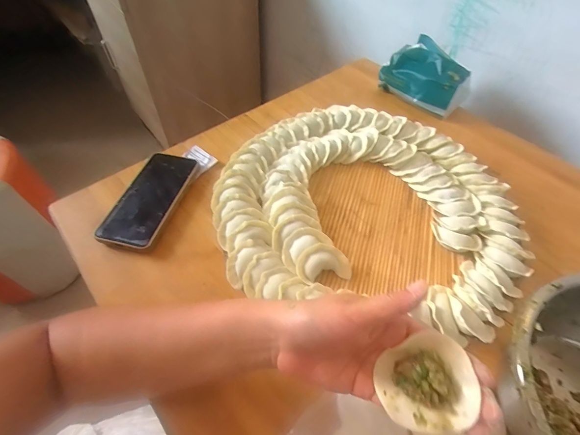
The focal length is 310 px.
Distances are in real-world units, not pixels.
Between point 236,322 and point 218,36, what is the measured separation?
1024 mm

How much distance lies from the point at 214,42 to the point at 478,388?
3.659 ft

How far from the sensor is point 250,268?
0.35 metres

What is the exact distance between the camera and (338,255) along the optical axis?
1.195 feet

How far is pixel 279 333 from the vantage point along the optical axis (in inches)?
8.85

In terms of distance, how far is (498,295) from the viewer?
348mm

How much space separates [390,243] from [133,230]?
333 millimetres

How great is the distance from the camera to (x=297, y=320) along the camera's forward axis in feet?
0.71

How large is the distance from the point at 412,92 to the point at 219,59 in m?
0.74

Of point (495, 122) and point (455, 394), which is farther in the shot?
point (495, 122)

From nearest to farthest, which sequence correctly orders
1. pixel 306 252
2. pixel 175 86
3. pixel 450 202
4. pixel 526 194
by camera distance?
pixel 306 252 < pixel 450 202 < pixel 526 194 < pixel 175 86

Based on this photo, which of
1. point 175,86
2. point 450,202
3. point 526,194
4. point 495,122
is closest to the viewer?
point 450,202

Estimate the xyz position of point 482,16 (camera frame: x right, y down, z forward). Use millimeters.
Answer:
(369, -386, 597)

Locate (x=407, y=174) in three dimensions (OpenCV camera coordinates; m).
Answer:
(0.175, -0.064, 0.461)

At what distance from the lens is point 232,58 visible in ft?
3.59

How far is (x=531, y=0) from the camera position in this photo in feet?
1.75

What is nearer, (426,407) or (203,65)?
(426,407)

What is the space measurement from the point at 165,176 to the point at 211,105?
0.82 m

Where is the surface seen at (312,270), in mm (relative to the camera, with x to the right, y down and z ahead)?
(26, 61, 358)

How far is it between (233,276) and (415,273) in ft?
0.71

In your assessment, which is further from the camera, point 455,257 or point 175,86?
point 175,86

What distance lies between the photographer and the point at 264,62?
1175mm

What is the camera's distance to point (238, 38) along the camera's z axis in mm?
1046
